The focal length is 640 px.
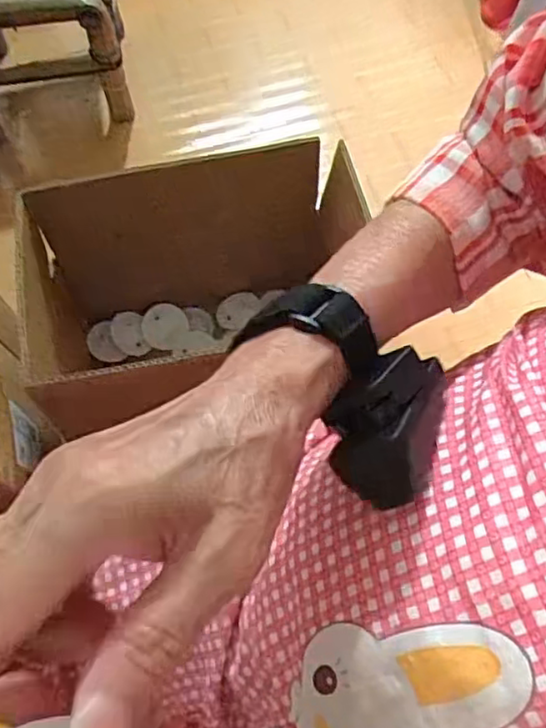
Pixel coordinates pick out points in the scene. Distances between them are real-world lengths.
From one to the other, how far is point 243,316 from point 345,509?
69.6cm

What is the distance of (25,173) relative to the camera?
1157 millimetres

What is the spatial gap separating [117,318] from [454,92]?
85.2cm

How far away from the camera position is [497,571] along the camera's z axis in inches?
8.36

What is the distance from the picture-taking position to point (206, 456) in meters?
0.19

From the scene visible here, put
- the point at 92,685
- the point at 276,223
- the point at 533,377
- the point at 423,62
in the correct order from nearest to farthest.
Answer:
the point at 92,685 < the point at 533,377 < the point at 276,223 < the point at 423,62

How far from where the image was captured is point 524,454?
0.736 feet

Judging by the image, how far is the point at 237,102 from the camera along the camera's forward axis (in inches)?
47.88

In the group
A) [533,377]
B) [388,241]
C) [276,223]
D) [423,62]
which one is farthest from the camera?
[423,62]

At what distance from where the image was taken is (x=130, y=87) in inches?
46.06

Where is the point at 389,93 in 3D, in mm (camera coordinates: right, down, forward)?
(230, -533, 1243)

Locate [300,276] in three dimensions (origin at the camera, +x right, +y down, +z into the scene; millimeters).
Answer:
(43, -136, 980)

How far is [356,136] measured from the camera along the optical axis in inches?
47.79

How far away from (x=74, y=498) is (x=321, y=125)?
116.6 cm

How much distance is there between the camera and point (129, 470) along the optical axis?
0.583 feet

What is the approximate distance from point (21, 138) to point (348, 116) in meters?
0.60

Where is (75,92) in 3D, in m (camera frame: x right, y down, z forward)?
(-0.367, -0.505, 1.177)

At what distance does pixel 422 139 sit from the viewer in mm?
1226

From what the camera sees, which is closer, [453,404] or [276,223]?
[453,404]

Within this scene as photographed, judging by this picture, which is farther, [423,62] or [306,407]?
[423,62]

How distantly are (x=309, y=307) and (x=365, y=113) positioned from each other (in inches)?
43.25

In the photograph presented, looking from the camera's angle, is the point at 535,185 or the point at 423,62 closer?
the point at 535,185

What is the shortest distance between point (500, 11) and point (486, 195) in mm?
1219
